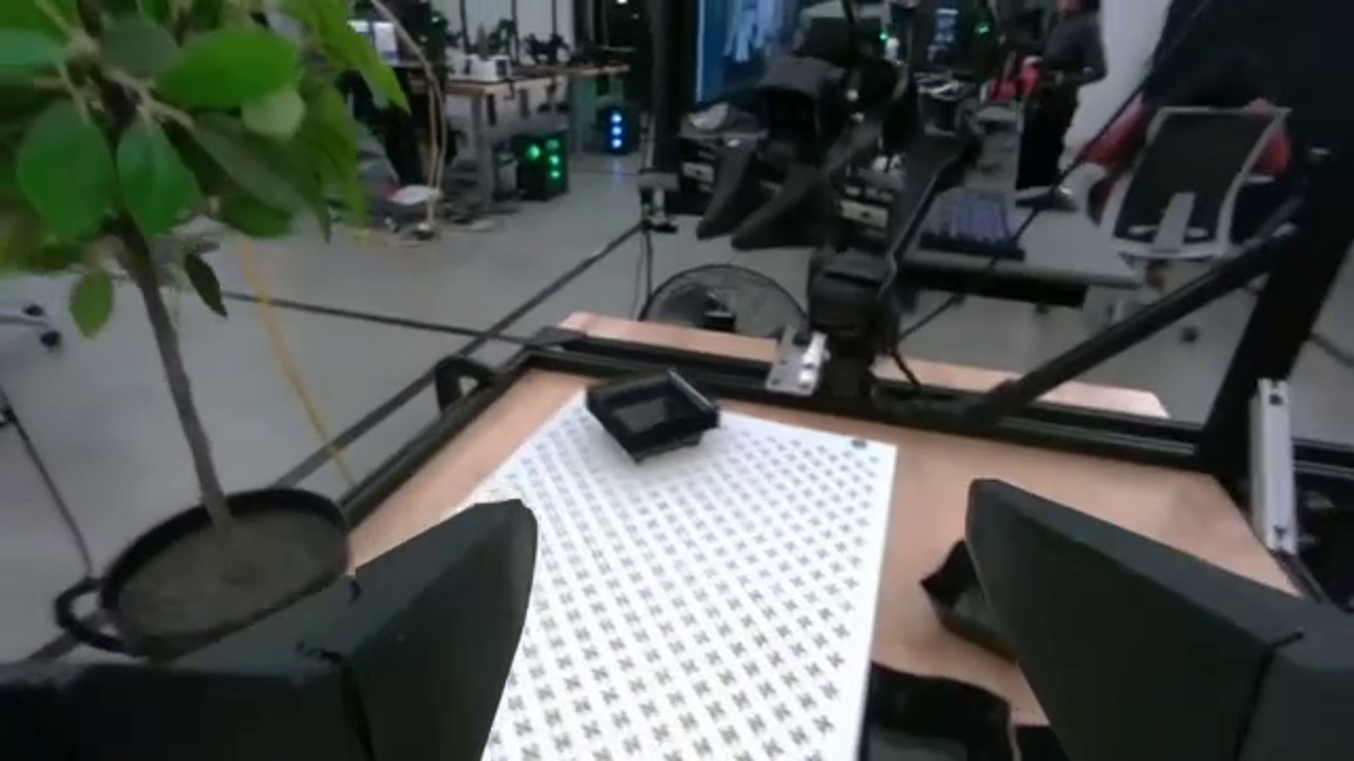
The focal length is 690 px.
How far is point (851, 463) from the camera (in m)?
0.42
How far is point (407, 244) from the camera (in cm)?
431.9
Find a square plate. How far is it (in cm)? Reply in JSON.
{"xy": [652, 413], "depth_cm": 42.5}
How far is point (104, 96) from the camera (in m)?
0.23
